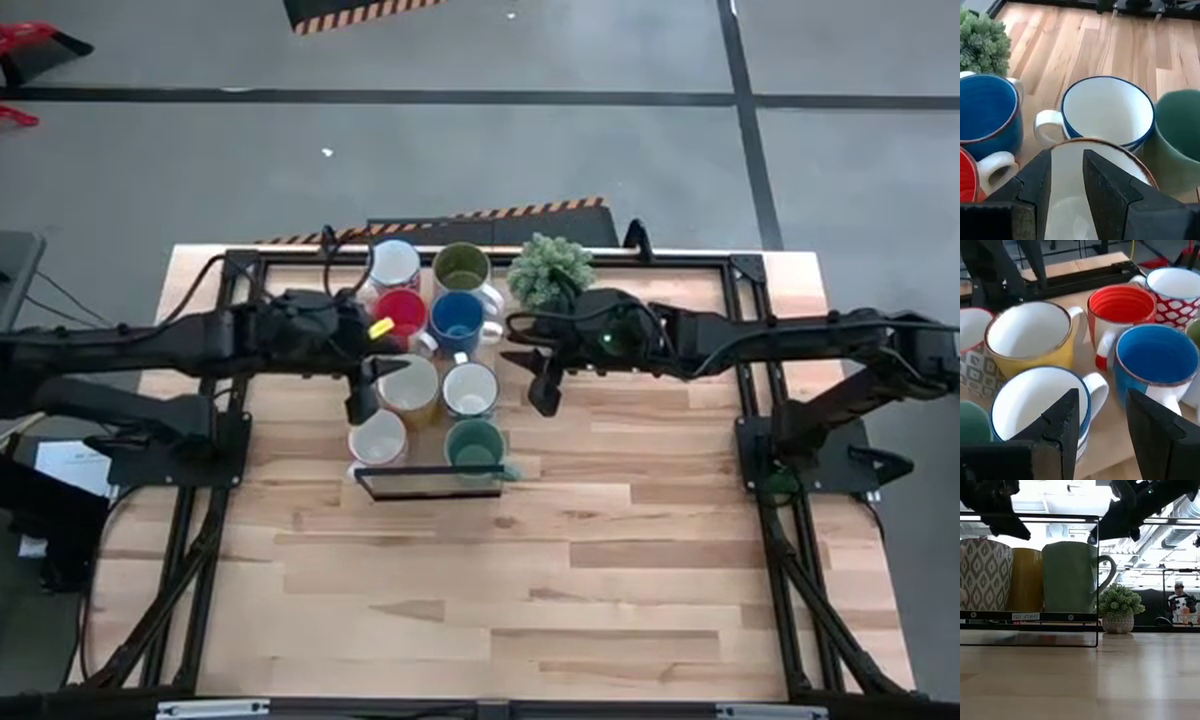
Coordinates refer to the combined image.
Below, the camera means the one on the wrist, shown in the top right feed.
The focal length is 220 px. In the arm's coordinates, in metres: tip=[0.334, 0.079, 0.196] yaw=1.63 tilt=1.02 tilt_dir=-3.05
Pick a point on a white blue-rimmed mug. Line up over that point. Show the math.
White blue-rimmed mug: pixel (1108, 109)
Going straight down, the gripper lands at: (1067, 238)
Error right in the image: about 0.042 m
Error up in the image: about 0.086 m
Image right, in the arm's axes = (cos(yaw), sin(yaw)) = (cos(1.63), sin(1.63)) = (-0.059, 0.998)
Image up, in the arm's axes = (-sin(yaw), cos(yaw)) = (-0.998, -0.059)
Move = error right * image right + error up * image up = 0.042 * (-0.059, 0.998) + 0.086 * (-0.998, -0.059) = (-0.088, 0.037) m
New position = tip + move = (0.334, 0.079) + (-0.088, 0.037) = (0.246, 0.116) m
Length of the move = sqrt((-0.088)^2 + 0.037^2) = 0.095 m
Lined up before moving (within 0.02 m)? 0.095 >= 0.02, so no
